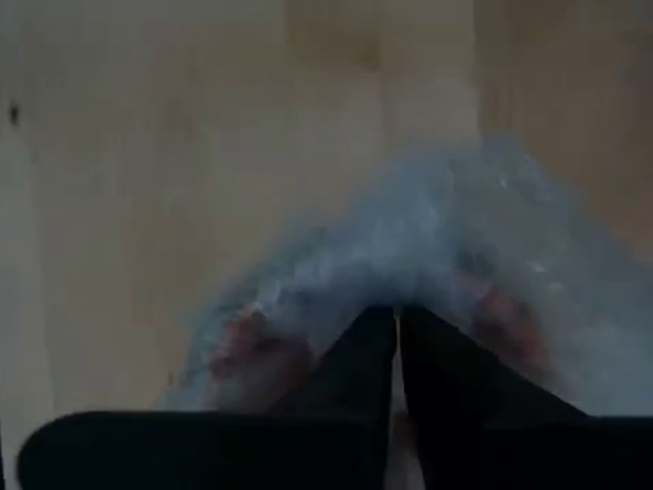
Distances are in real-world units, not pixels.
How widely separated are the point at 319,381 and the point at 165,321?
164 mm

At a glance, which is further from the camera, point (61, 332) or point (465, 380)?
point (61, 332)

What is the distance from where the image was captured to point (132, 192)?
0.693ft

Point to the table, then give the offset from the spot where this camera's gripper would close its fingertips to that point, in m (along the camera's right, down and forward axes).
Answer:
[159,162], offset (-0.094, -0.057, 0.101)

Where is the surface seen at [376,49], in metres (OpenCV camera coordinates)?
(0.022, -0.087, 0.194)

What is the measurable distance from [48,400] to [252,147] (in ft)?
0.517

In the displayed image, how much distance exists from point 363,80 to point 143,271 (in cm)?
13.4

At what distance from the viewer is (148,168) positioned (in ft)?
0.689

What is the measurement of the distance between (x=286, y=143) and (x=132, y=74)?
0.263ft

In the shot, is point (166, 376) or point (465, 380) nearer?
point (465, 380)

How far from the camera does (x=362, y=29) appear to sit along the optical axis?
0.639ft

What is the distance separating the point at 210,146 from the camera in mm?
206

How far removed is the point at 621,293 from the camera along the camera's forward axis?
0.181 m

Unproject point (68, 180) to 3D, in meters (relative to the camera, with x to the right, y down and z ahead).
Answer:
(-0.122, -0.031, 0.216)

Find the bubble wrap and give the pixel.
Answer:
(460, 259)

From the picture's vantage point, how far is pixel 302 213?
0.659ft

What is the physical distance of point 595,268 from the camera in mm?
183

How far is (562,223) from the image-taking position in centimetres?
18.4
